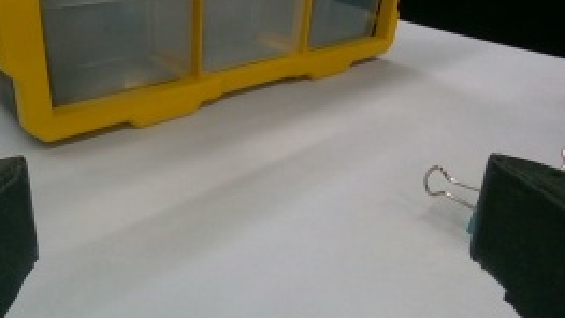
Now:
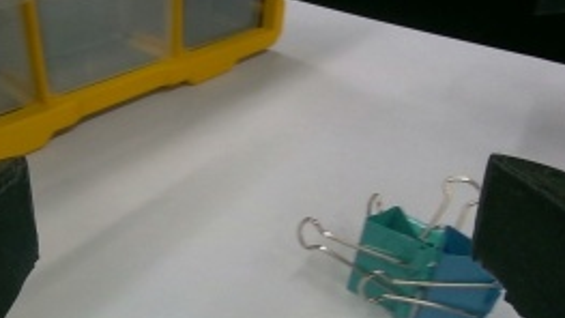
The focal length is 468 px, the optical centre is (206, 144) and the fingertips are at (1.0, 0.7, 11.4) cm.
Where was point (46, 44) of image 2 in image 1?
[203, 28]
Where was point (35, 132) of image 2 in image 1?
[189, 99]
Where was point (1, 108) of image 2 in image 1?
[163, 77]
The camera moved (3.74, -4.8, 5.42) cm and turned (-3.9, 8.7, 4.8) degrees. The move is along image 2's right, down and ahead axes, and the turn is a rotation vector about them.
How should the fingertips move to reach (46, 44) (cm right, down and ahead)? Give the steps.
In image 1: (203, 28)
Lens distortion: small
Corrected for the turn = (203, 28) rotated by (3.9, -8.7, -4.8) degrees = (119, -5)
Parallax in x = 119 - 46 = 73 px
Pixels from centre = 119 - 206 = -87 px
Depth = (focal length * move right - pixels from centre * move ahead) / parallax = (468 * 3.74 - (-87) * 5.42) / 73 = (1750.32 - (-471.54)) / 73 = 2221.86 / 73 = 30.4 cm
Right of the camera = (x - centre x) * depth / focal length = (46 - 206) * 30.4 / 468 = -10.4 cm
Down from the camera = (y - centre y) * depth / focal length = (44 - 144) * 30.4 / 468 = -6.5 cm
From the fingertips = (right, down, depth) - fingertips = (-10.4, -6.5, 30.4) - (1.0, 0.7, 11.4) = (-11.4, -7.2, 19.0) cm
Would closing now pinch that exact spot? no
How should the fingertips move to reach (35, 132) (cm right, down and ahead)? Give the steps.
In image 1: (189, 99)
Lens distortion: small
Corrected for the turn = (189, 99) rotated by (3.9, -8.7, -4.8) degrees = (111, 70)
Parallax in x = 111 - 35 = 76 px
Pixels from centre = 111 - 206 = -95 px
Depth = (focal length * move right - pixels from centre * move ahead) / parallax = (468 * 3.74 - (-95) * 5.42) / 76 = (1750.32 - (-514.9)) / 76 = 2265.22 / 76 = 29.8 cm
Right of the camera = (x - centre x) * depth / focal length = (35 - 206) * 29.8 / 468 = -10.9 cm
Down from the camera = (y - centre y) * depth / focal length = (132 - 144) * 29.8 / 468 = -0.8 cm
From the fingertips = (right, down, depth) - fingertips = (-10.9, -0.8, 29.8) - (1.0, 0.7, 11.4) = (-11.9, -1.5, 18.4) cm
Would closing now pinch that exact spot? no
